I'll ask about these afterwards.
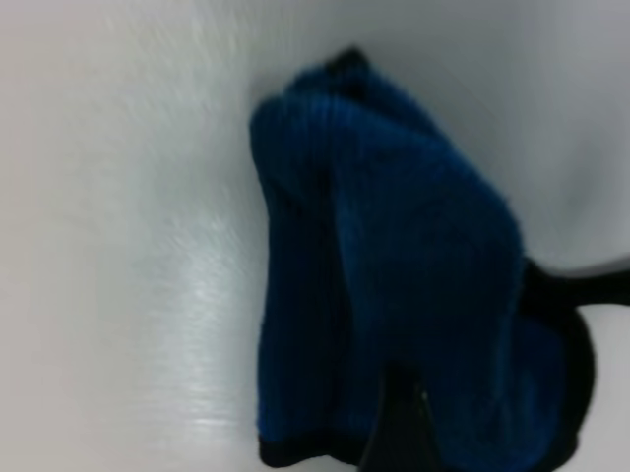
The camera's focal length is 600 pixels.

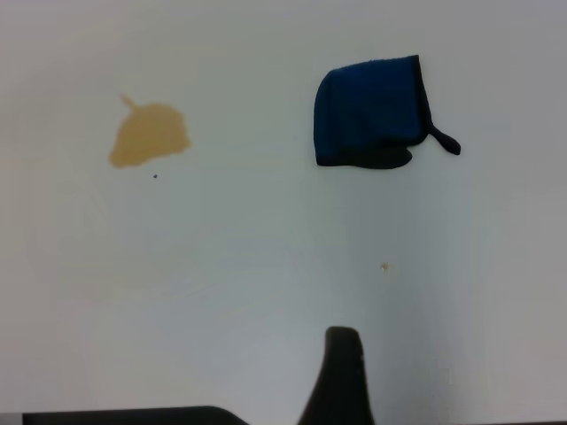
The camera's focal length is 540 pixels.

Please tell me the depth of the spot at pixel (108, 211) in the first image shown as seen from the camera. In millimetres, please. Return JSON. {"answer_mm": 160}
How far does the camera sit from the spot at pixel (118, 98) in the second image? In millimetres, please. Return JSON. {"answer_mm": 632}
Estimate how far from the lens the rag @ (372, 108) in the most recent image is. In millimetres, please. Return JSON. {"answer_mm": 584}
